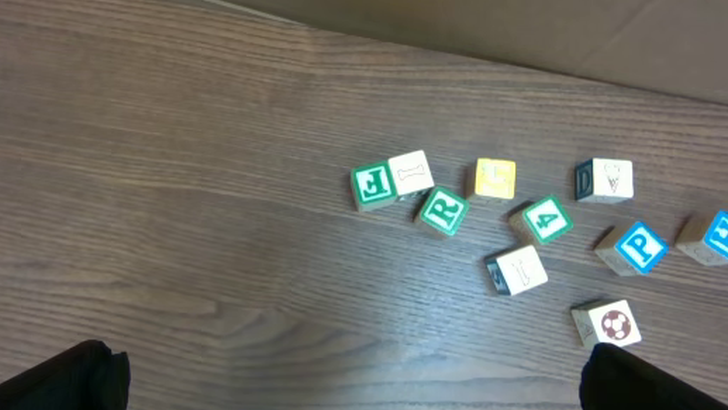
Say how far pixel (269, 68) is from pixel (369, 19).
A: 0.054 m
B: 0.326 m
C: 0.099 m
D: 0.179 m
C: 0.099 m
What's the distance to pixel (369, 19) from the camera position?
A: 0.405 m
B: 0.793 m
A: 0.405 m
how far away is pixel (680, 96) from pixel (324, 174)
A: 0.322 m
B: 2.811 m
C: 1.366 m
D: 0.664 m
A: 0.322 m
In this picture, how far from the camera is pixel (269, 68)?
A: 0.279 m
B: 0.405 m
B: 0.405 m
How far is pixel (641, 199) from me, looking through this camera?
A: 0.262 m
B: 0.113 m
C: 0.172 m
D: 0.397 m
D: 0.397 m
How far does the camera sit from pixel (680, 96)?
A: 0.264 m
B: 0.662 m
C: 0.418 m
C: 0.418 m
How far does the camera sit from pixel (459, 96)?
A: 0.252 m
B: 0.408 m
B: 0.408 m
How far are pixel (641, 199) and pixel (673, 240) from each other?
A: 0.042 m
B: 0.064 m
A: 0.042 m
